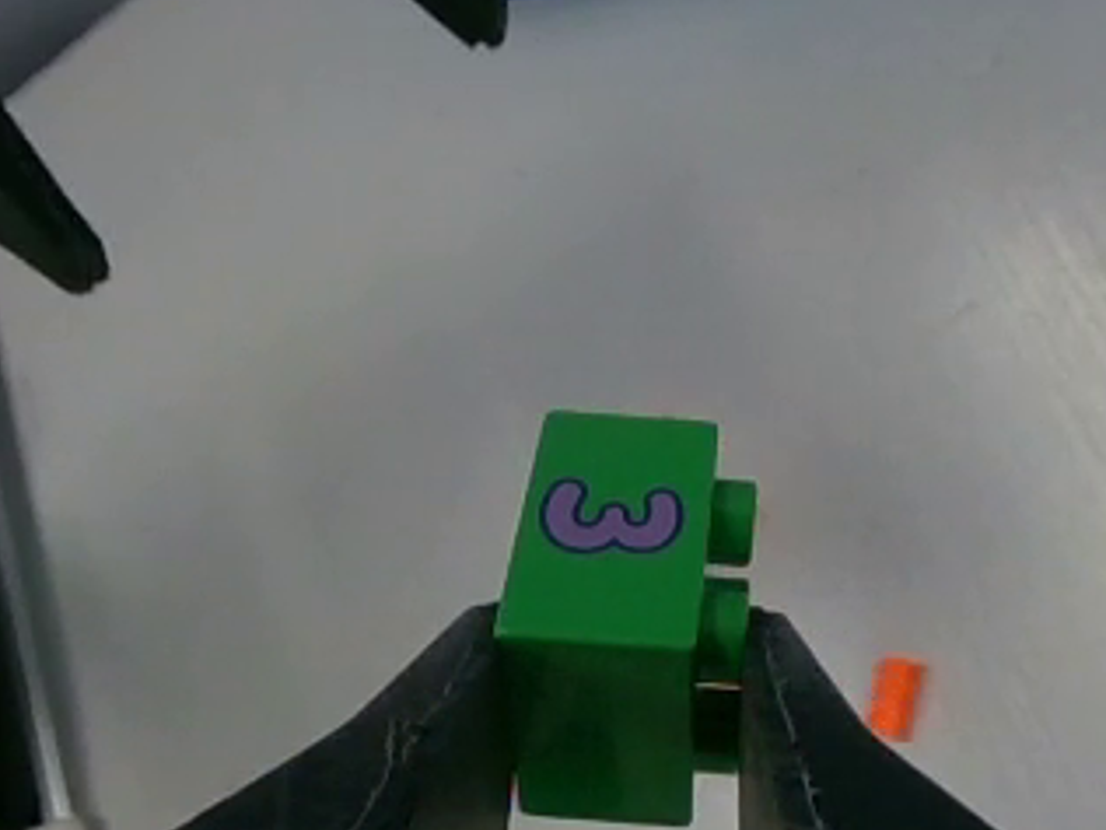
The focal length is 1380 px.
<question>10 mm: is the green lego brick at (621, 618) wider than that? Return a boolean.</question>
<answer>True</answer>
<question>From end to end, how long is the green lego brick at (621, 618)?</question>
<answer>43 mm.</answer>
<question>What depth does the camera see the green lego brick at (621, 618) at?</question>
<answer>131 mm.</answer>
